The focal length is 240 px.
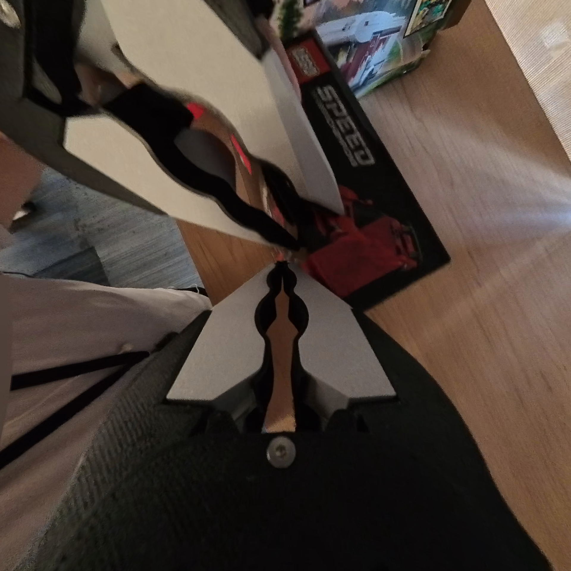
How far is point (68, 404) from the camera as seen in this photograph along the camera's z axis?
27.3 centimetres

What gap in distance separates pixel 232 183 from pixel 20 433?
1.073 feet

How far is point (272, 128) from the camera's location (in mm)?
79

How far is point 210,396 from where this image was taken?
6.5 cm

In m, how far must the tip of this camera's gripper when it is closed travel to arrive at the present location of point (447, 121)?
0.425

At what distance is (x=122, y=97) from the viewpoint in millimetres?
87

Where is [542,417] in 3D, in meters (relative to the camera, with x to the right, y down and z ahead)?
(0.383, 0.198, 0.358)

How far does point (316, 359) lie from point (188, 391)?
0.038 metres

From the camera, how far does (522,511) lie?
352mm

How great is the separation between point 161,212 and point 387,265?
0.108m

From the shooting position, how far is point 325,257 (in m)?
0.115

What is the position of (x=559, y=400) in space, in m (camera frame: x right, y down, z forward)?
(0.410, 0.172, 0.358)

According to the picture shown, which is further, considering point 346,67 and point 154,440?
point 346,67

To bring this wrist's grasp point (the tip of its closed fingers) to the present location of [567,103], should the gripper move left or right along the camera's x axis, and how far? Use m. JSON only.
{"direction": "right", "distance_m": 0.417}

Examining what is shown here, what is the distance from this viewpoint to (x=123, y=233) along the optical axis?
1.600 meters

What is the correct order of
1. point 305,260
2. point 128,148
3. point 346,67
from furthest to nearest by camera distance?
1. point 346,67
2. point 305,260
3. point 128,148

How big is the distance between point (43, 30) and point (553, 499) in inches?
26.15

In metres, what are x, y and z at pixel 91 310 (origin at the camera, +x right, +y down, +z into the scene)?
(-0.270, 0.035, 0.333)

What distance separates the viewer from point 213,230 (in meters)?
0.385

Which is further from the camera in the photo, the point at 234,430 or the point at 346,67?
the point at 346,67

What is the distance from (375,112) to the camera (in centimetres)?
38.4

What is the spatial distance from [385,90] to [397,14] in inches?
4.69

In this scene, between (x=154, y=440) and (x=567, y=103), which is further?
(x=567, y=103)

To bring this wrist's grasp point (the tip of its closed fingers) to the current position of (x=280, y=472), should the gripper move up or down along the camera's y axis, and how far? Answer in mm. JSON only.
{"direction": "down", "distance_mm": 50}

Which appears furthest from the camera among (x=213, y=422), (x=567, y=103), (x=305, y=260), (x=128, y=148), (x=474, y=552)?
(x=567, y=103)

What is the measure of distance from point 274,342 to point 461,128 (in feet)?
1.473

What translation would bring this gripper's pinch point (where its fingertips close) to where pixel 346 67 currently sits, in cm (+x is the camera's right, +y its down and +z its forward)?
(8.2, -27.0, 15.9)
